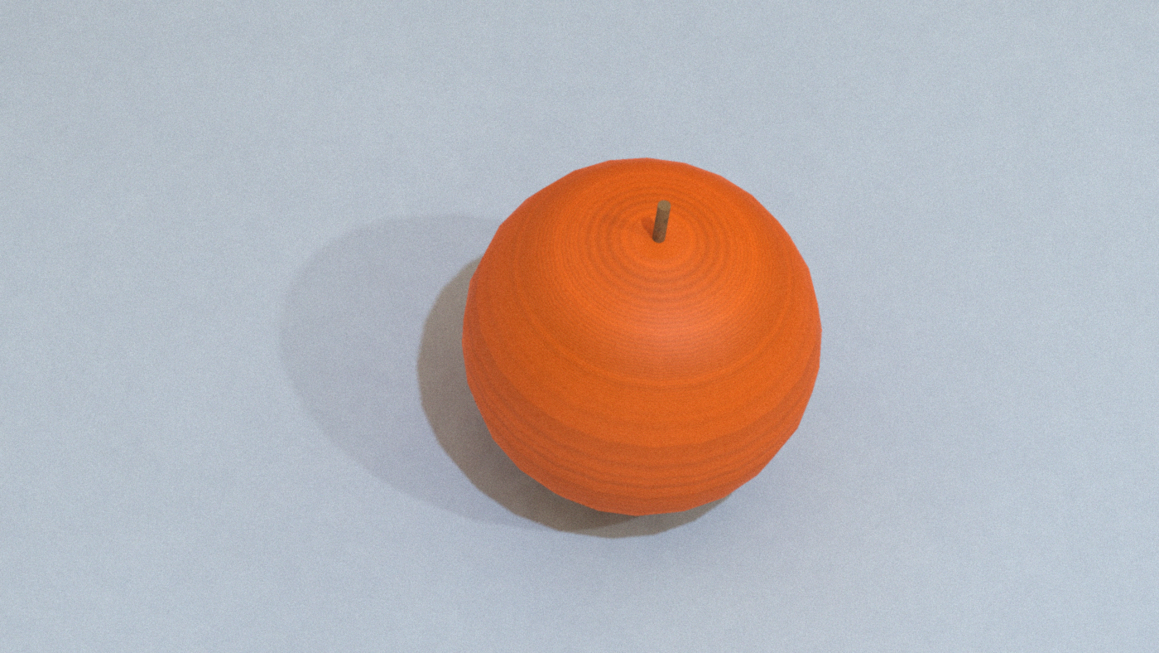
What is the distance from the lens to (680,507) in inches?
19.07

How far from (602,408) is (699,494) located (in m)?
0.031

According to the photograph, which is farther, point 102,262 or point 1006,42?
point 1006,42

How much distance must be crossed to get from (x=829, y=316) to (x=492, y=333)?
0.328 feet

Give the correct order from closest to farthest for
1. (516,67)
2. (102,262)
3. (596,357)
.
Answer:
1. (596,357)
2. (102,262)
3. (516,67)

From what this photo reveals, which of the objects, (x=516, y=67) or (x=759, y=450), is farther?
(x=516, y=67)

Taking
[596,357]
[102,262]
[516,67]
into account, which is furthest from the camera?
[516,67]

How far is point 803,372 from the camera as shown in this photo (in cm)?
47.8

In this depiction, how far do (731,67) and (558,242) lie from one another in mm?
128

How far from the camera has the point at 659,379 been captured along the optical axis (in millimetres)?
460

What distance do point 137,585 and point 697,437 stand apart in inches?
4.67

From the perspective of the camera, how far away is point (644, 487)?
47.3 cm

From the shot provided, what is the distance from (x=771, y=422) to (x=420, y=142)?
0.425 ft

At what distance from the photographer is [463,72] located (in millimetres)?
575

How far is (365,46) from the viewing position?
0.577 m

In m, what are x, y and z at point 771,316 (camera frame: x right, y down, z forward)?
(0.037, -0.002, 0.469)

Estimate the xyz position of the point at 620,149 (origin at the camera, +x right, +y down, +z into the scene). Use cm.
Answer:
(0.9, -4.1, 56.5)

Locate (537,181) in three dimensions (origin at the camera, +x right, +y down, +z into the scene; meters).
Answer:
(-0.010, -0.033, 0.558)

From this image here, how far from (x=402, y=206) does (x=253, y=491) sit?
81 millimetres

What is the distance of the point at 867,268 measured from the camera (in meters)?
0.551

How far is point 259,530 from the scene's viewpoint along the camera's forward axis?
50.1 cm

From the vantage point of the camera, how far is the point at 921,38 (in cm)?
59.2

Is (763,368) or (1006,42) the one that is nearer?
(763,368)
